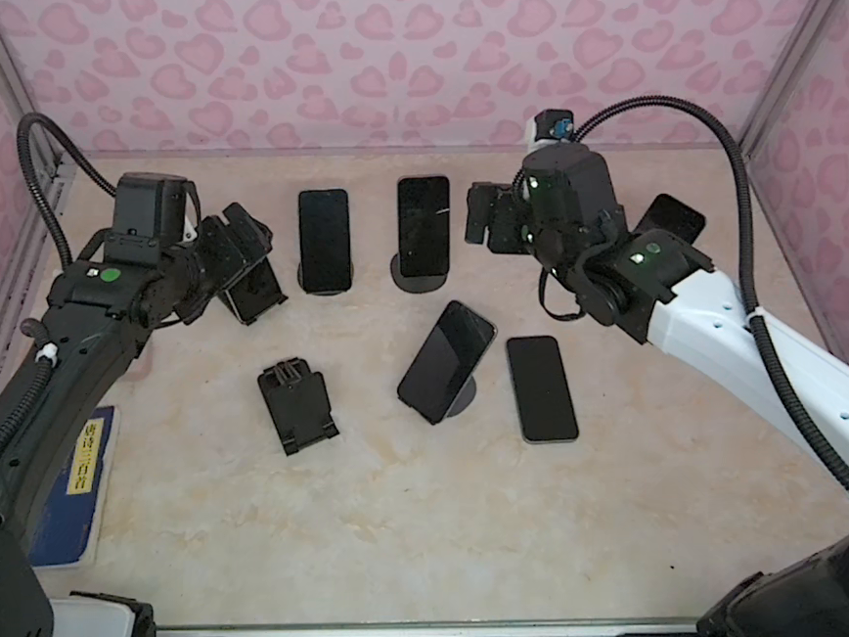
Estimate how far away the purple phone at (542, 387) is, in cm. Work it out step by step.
Opposite edges: (531, 334), (552, 440)
Actual size ≈ 14.3 cm
Size in the image = √((552 − 531)² + (440 − 334)²) = 108 px
Focal length ≈ 730 px
Depth = focal length × actual size ÷ size in the image = 730 × 14.3 ÷ 108 = 96.7 cm
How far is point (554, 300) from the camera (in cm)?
105.0
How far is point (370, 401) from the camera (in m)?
0.943
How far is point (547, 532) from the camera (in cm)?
84.7
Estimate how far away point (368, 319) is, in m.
1.029
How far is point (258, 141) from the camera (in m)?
1.246
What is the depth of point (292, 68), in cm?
113.7
